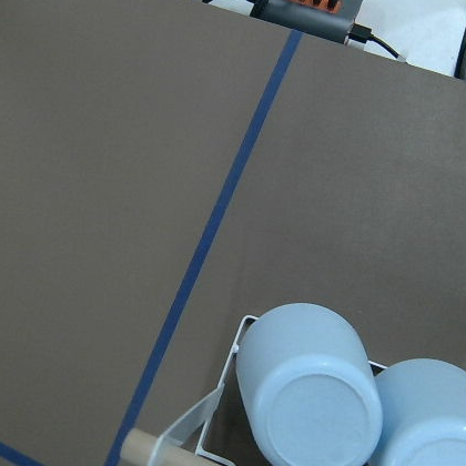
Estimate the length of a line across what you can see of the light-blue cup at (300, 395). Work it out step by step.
Actual size ≈ 5.7 cm
Endpoints: (247, 411), (371, 374)
Apparent size = √((371 - 247)² + (411 - 374)²) = 129 px
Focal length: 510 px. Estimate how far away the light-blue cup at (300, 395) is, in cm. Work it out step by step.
Distance = focal length × actual size / apparent size = 510 × 5.7 / 129 = 22.5 cm
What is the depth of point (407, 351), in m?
0.369
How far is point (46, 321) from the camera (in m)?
0.414
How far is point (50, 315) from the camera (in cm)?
41.4
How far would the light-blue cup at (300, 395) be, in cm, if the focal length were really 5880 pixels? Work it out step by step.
Distance = focal length × actual size / apparent size = 5880 × 5.7 / 129 = 259.8 cm
